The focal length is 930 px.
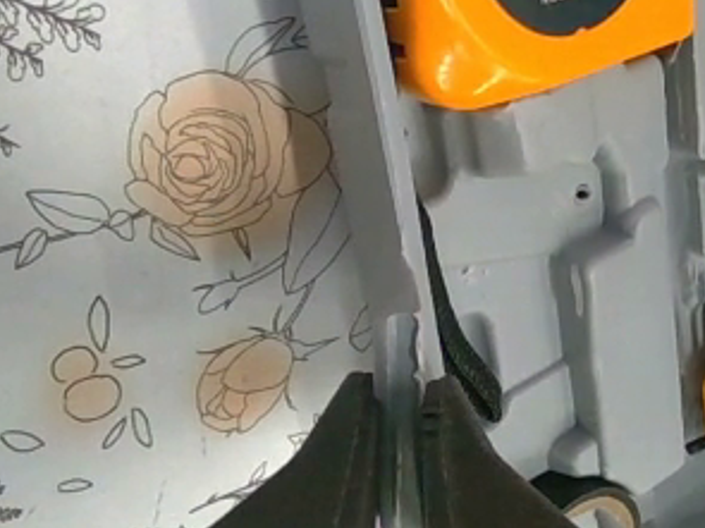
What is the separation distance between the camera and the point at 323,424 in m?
0.12

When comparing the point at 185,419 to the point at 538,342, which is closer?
the point at 185,419

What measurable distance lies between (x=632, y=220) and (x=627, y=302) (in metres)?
0.02

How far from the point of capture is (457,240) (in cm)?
16.3

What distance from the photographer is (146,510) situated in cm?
15.8

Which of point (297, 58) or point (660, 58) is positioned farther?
point (660, 58)

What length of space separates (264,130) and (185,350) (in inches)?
1.49

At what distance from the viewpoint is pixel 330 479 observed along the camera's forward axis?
0.10 metres

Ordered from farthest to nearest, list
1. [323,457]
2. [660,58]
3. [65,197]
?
[660,58] > [65,197] > [323,457]

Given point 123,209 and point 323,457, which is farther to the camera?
point 123,209

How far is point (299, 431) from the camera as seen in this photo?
6.68 inches

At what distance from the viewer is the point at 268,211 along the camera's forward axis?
15.5 centimetres

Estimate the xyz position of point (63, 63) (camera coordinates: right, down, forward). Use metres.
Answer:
(-0.040, -0.028, 0.132)

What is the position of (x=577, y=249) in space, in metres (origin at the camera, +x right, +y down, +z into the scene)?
(0.043, -0.003, 0.176)

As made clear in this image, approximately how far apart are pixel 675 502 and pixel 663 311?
2.45 inches

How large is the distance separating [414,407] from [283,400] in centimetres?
4.4

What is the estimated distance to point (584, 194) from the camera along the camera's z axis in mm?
173

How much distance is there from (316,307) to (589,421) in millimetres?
64

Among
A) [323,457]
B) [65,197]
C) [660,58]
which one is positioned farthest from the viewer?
[660,58]

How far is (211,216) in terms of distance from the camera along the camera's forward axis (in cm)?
15.0

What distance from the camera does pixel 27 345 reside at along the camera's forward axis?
140mm

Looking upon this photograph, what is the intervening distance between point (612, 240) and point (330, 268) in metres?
0.06

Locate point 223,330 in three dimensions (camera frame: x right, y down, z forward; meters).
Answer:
(-0.021, 0.011, 0.156)
